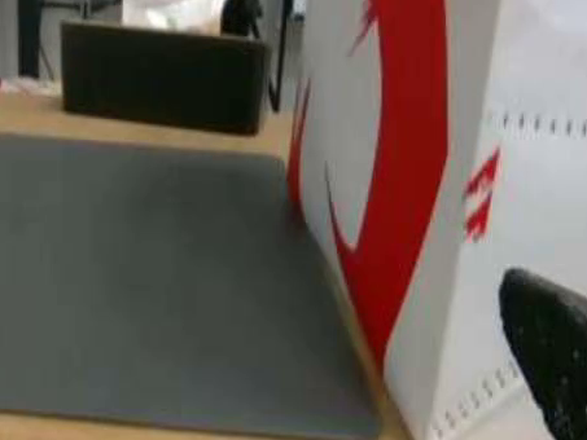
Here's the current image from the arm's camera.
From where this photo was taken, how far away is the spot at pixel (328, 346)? 0.292m.
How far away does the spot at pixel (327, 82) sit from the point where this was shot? 0.331m.
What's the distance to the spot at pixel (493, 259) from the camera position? 0.204m.
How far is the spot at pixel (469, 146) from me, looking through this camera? 0.202m.
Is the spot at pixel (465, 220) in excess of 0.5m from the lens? No.
